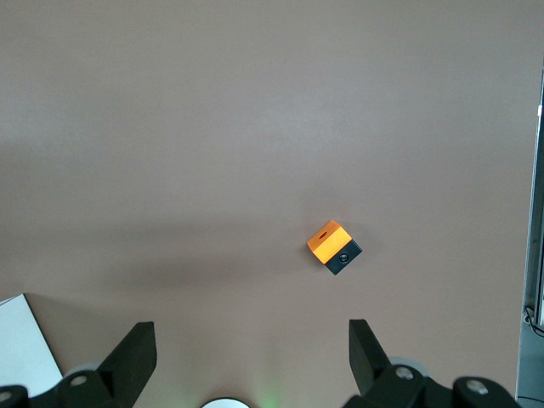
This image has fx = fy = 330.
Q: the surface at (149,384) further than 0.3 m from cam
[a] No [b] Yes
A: [b] Yes
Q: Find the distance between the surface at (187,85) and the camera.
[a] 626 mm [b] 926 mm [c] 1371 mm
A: [a] 626 mm
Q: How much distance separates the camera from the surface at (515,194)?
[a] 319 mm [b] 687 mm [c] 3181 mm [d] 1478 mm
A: [b] 687 mm
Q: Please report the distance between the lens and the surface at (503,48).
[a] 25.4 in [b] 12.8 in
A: [a] 25.4 in
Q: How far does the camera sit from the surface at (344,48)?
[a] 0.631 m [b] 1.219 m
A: [a] 0.631 m
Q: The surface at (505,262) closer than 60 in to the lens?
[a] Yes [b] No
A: [a] Yes
